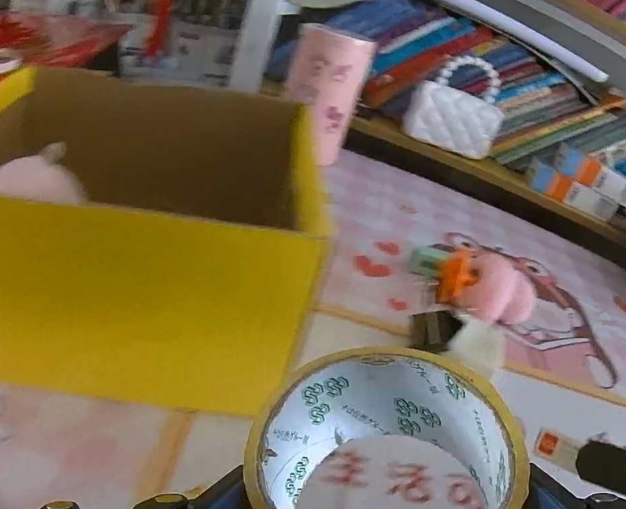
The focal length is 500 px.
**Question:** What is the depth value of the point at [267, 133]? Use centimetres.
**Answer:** 39.3 cm

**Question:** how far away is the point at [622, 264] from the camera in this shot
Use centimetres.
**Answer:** 68.7 cm

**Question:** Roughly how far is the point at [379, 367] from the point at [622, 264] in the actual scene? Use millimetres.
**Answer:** 728 mm

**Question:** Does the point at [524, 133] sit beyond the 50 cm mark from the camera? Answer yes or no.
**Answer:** yes

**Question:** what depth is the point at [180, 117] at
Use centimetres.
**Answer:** 38.1 cm

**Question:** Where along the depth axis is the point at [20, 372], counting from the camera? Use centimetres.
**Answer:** 23.6 cm

